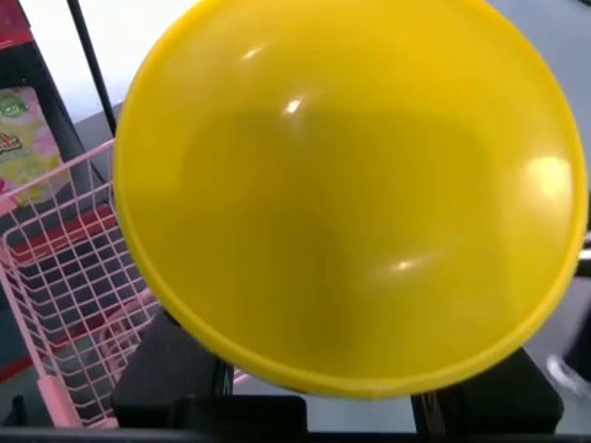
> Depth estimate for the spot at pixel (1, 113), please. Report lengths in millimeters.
566 mm.
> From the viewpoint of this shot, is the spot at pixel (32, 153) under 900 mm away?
Yes.
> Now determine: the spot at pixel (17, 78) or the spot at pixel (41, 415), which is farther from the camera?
The spot at pixel (41, 415).
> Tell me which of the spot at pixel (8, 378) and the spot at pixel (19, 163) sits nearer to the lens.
The spot at pixel (19, 163).
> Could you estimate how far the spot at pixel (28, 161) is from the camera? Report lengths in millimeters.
633 mm.
